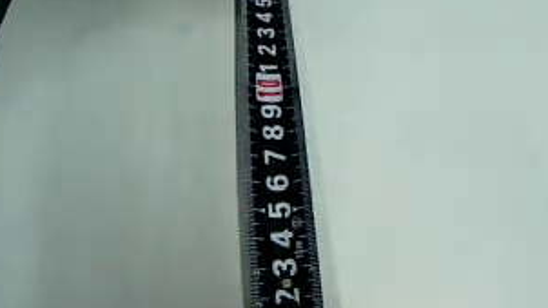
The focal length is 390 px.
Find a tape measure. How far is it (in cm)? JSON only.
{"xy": [283, 276], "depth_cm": 12.1}
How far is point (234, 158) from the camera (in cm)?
15.2
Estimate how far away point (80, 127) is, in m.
0.163
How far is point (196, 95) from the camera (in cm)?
16.5
